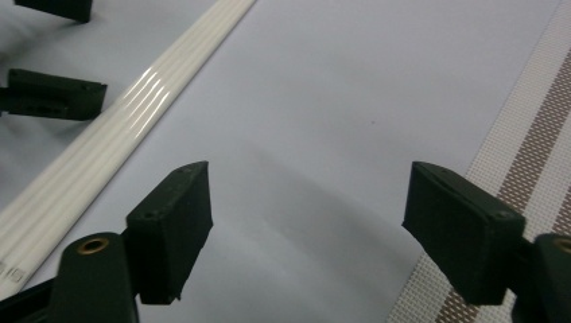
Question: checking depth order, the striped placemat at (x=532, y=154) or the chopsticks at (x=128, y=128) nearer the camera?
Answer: The striped placemat

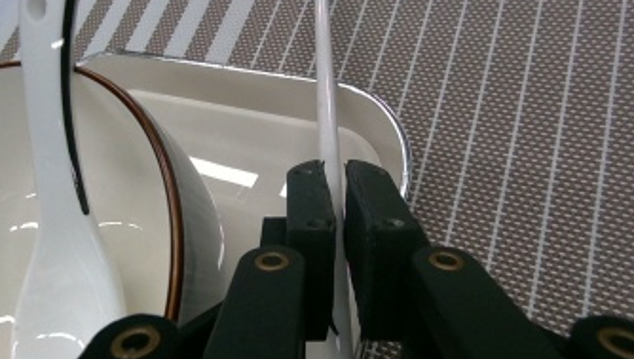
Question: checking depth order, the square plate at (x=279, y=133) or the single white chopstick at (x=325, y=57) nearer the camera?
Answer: The single white chopstick

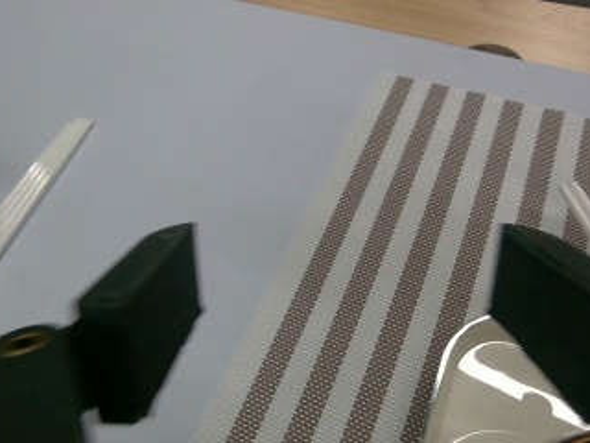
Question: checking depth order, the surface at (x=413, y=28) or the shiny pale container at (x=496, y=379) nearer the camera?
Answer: The shiny pale container at (x=496, y=379)

